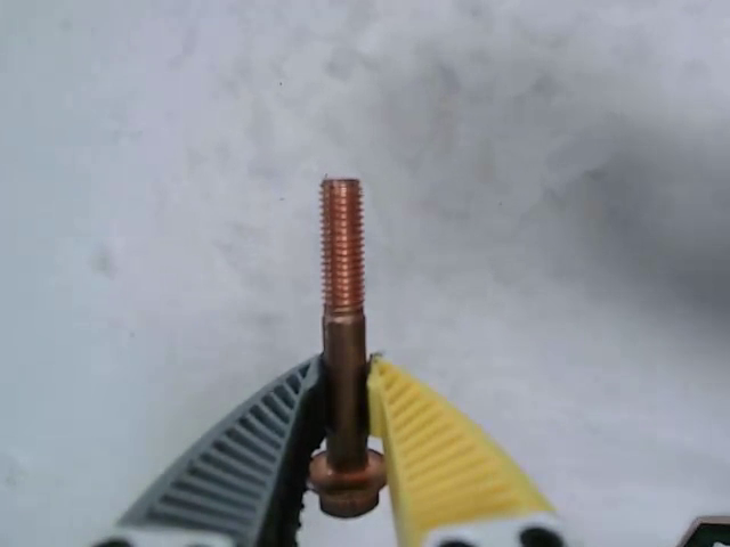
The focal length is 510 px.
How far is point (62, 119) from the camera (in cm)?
24.6
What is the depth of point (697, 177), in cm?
18.8
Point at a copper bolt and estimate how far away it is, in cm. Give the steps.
Pixel: (346, 473)
Edge pixels: (347, 179), (347, 516)
Span in pixels = 516 - 179 = 337 px
True span ~ 7.4 cm
Distance = focal length * true span / span in pixels = 510 * 7.4 / 337 = 11.2 cm
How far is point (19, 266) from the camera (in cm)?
26.5
